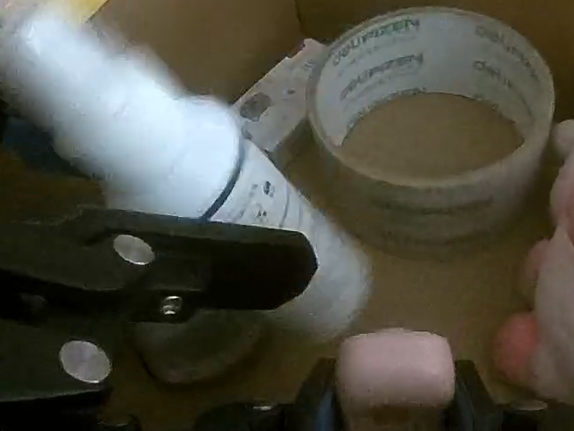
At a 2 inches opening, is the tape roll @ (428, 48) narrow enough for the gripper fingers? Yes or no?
no
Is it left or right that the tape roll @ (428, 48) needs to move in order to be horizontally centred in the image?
left
